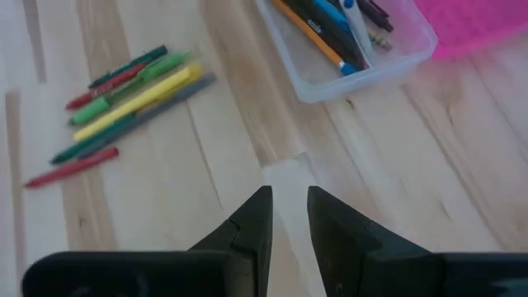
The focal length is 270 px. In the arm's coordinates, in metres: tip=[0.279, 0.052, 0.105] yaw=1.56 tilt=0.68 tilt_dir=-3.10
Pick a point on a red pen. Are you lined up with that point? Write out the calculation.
Red pen: pixel (74, 167)
Where the gripper would land if it went straight down: (283, 218)
Offset right in the image ≈ -0.190 m
Offset up in the image ≈ 0.043 m
Image right, in the arm's axes = (cos(yaw), sin(yaw)) = (cos(1.56), sin(1.56)) = (0.011, 1.000)
Image up, in the arm's axes = (-sin(yaw), cos(yaw)) = (-1.000, 0.011)
Move = offset right * image right + offset up * image up = -0.190 * (0.011, 1.000) + 0.043 * (-1.000, 0.011) = (-0.045, -0.190) m
Goal = tip + move = (0.279, 0.052) + (-0.045, -0.190) = (0.234, -0.138) m
Distance to move = sqrt((-0.045)^2 + (-0.190)^2) = 0.195 m
Lined up (within 0.02 m)? 0.195 >= 0.02, so no
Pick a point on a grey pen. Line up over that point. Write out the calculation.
Grey pen: pixel (191, 89)
Where the gripper would land if it went straight down: (283, 218)
Offset right in the image ≈ -0.089 m
Offset up in the image ≈ 0.124 m
Image right, in the arm's axes = (cos(yaw), sin(yaw)) = (cos(1.56), sin(1.56)) = (0.011, 1.000)
Image up, in the arm's axes = (-sin(yaw), cos(yaw)) = (-1.000, 0.011)
Move = offset right * image right + offset up * image up = -0.089 * (0.011, 1.000) + 0.124 * (-1.000, 0.011) = (-0.125, -0.088) m
Goal = tip + move = (0.279, 0.052) + (-0.125, -0.088) = (0.154, -0.036) m
Distance to move = sqrt((-0.125)^2 + (-0.088)^2) = 0.153 m
Lined up to begin with (within 0.02 m)? 0.153 >= 0.02, so no
